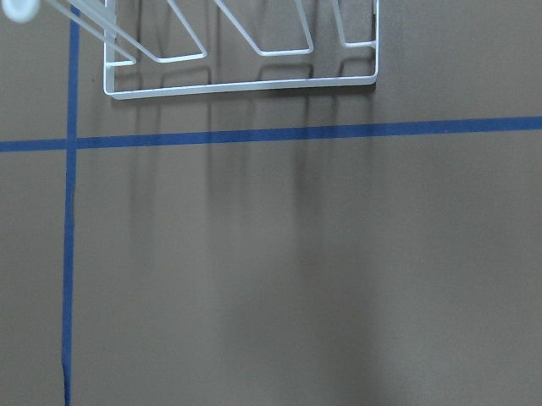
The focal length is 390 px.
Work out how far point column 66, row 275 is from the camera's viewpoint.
Looks like 35.2 cm.
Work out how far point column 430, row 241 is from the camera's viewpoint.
Looks like 29.9 cm.
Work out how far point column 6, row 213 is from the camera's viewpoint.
Looks like 36.5 cm.
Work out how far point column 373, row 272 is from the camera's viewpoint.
Looks like 30.5 cm.
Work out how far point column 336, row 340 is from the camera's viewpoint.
Looks like 30.9 cm.
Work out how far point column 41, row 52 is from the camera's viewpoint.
Looks like 36.4 cm.
